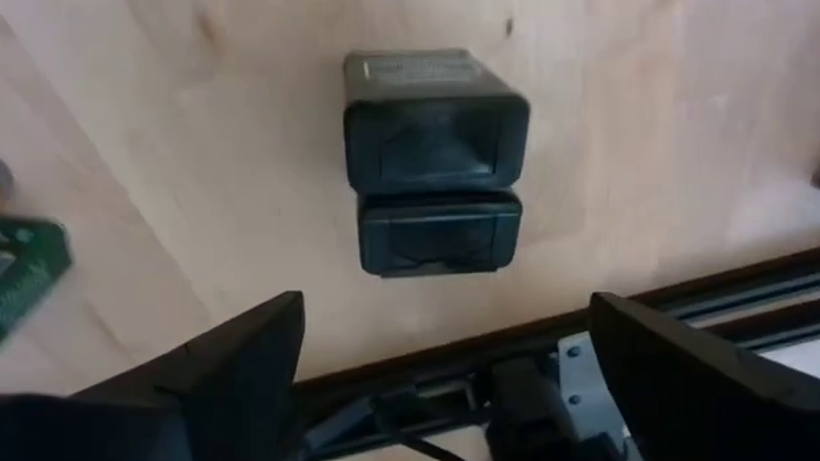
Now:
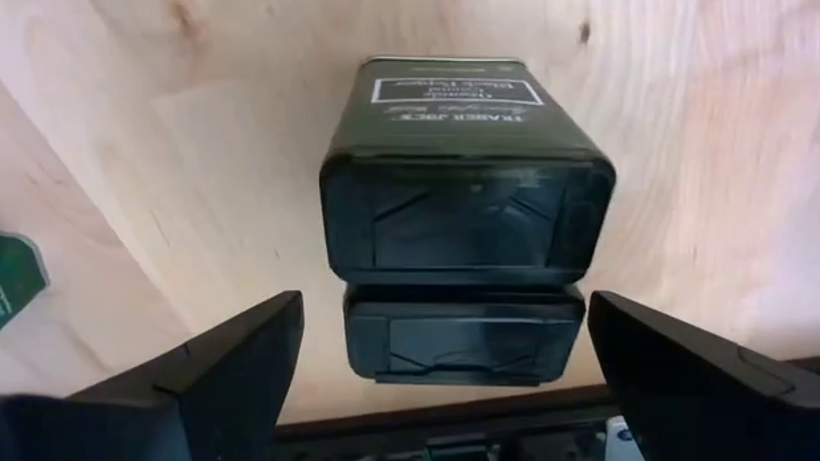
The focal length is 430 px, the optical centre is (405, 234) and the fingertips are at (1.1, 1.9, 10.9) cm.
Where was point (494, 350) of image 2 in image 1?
[463, 243]
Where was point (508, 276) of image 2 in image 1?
[468, 182]
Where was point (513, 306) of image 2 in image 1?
[473, 205]
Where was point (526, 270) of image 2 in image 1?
[480, 178]
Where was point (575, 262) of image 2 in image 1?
[511, 172]
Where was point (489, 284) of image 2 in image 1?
[457, 189]
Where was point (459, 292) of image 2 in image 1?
[436, 196]
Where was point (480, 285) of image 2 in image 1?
[450, 190]
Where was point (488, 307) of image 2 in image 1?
[457, 207]
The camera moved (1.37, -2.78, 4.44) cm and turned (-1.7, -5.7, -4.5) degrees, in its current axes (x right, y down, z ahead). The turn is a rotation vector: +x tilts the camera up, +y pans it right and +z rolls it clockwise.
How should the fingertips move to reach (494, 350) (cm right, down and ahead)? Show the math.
Same point in image 1: (463, 243)
Lens distortion: small
Corrected for the turn = (463, 243) rotated by (1.7, 5.7, 4.5) degrees = (507, 237)
Disparity in y = 237 - 350 = -113 px
Pixels from centre = 237 - 234 = 3 px
Depth = (focal length × move down - pixels from centre × move ahead) / disparity = (430 × (-2.78) - 3 × 4.44) / (-113) = (-1195.4 - 13.32) / (-113) = -1208.72 / (-113) = 10.7 cm
Right of the camera = (x - centre x) × depth / focal length = (494 - 405) × 10.7 / 430 = 2.2 cm
Down from the camera = (y - centre y) × depth / focal length = (350 - 234) × 10.7 / 430 = 2.9 cm
From the fingertips = (right, down, depth) - fingertips = (2.2, 2.9, 10.7) - (1.1, 1.9, 10.9) = (1.1, 1.0, -0.2) cm
Is that point where the fingertips would close? yes
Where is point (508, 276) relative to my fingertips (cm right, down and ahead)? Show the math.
Same point in image 1: (468, 182)
Lens distortion: small
Corrected for the turn = (468, 182) rotated by (1.7, 5.7, 4.5) degrees = (517, 175)
Disparity in y = 175 - 276 = -101 px
Pixels from centre = 175 - 234 = -59 px
Depth = (focal length × move down - pixels from centre × move ahead) / disparity = (430 × (-2.78) - (-59) × 4.44) / (-101) = (-1195.4 - (-261.96)) / (-101) = -933.44 / (-101) = 9.2 cm
Right of the camera = (x - centre x) × depth / focal length = (508 - 405) × 9.2 / 430 = 2.2 cm
Down from the camera = (y - centre y) × depth / focal length = (276 - 234) × 9.2 / 430 = 0.9 cm
From the fingertips = (right, down, depth) - fingertips = (2.2, 0.9, 9.2) - (1.1, 1.9, 10.9) = (1.1, -1.0, -1.7) cm
Is that point where the fingertips would close? maybe
